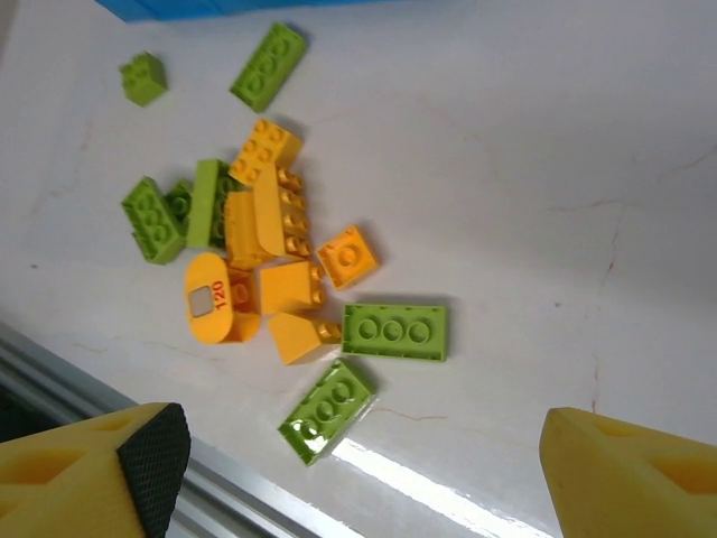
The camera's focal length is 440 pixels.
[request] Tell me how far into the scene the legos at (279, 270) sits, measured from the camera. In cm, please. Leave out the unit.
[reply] 29.5
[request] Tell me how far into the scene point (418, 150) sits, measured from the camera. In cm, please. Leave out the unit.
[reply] 28.3
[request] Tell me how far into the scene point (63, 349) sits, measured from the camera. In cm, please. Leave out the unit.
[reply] 39.9
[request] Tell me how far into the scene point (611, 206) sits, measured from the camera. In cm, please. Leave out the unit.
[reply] 23.3
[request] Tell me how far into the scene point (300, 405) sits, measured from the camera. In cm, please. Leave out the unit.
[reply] 28.1
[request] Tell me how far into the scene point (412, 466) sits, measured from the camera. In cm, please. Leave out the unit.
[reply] 25.8
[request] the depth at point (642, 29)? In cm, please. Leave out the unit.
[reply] 23.8
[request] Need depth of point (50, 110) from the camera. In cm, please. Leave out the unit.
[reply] 45.8
